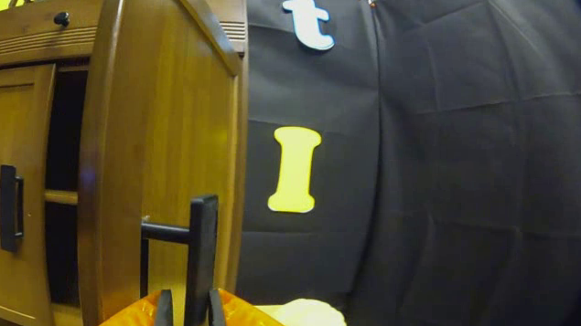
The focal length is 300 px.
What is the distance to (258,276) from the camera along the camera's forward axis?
0.95 metres

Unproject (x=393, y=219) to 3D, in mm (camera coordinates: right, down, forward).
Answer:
(370, 212, 961)

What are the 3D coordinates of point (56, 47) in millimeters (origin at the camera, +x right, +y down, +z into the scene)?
(-329, -205, 300)

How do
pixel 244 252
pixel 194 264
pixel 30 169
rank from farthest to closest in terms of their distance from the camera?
pixel 244 252 > pixel 30 169 > pixel 194 264

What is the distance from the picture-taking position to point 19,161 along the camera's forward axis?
0.933 ft

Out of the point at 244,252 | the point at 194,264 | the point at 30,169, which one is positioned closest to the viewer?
the point at 194,264

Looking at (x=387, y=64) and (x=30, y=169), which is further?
(x=387, y=64)

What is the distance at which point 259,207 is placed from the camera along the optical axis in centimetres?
95.2

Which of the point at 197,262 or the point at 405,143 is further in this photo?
the point at 405,143

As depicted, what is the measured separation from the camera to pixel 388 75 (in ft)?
3.47

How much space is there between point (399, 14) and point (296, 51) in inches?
19.85

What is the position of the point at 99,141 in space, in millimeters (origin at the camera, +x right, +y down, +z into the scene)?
(-78, -10, 103)

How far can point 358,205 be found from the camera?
3.415ft

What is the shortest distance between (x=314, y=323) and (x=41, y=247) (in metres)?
0.50

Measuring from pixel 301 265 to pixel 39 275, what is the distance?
84.0 centimetres

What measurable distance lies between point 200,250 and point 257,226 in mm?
856

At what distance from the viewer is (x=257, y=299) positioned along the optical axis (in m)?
0.95

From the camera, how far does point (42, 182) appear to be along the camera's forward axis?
297 mm

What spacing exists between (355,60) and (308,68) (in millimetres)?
214

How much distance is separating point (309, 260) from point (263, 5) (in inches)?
43.05

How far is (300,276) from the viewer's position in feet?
3.26

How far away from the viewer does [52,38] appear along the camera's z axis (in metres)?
0.30

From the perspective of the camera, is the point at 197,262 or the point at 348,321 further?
the point at 348,321
